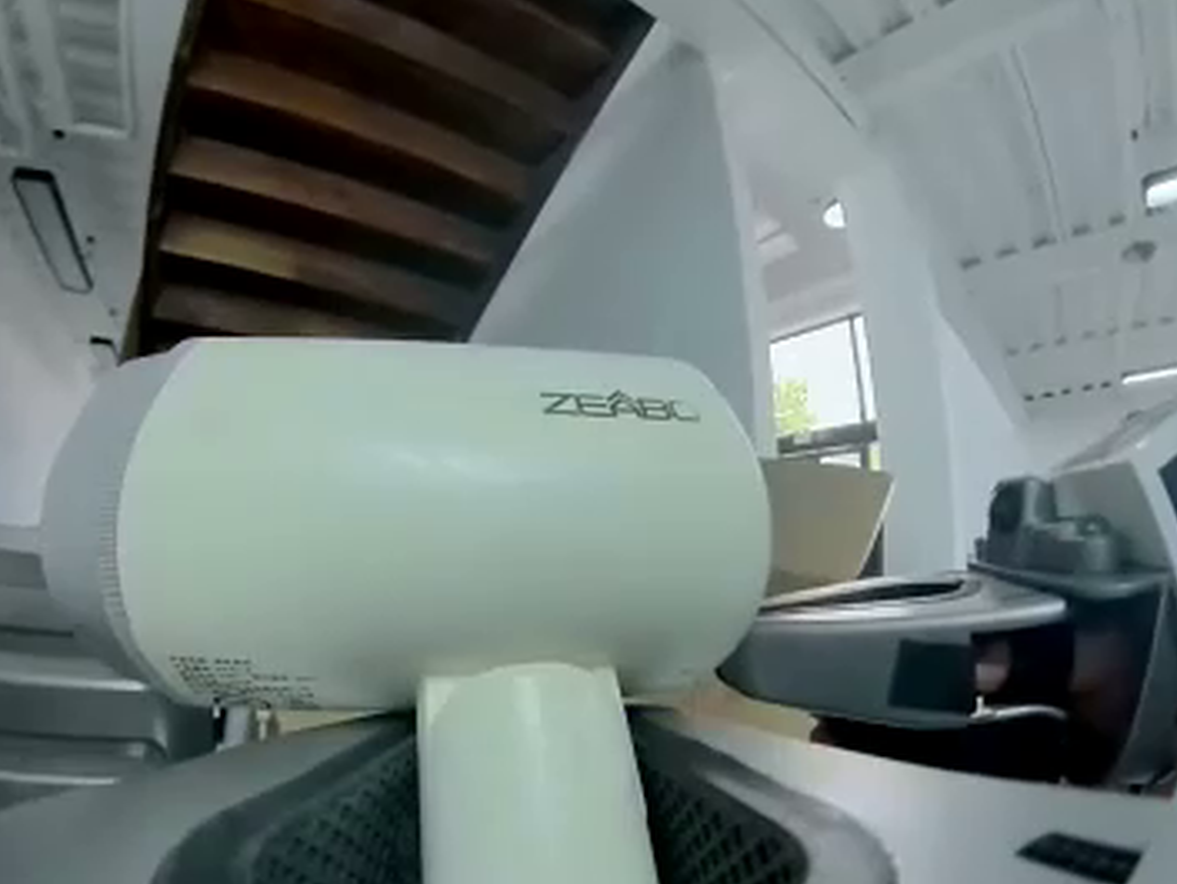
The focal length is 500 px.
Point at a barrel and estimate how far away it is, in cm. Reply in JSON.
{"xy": [418, 518], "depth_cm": 7.5}
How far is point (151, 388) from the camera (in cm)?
7.7
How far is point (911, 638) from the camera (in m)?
0.114
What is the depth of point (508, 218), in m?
1.753
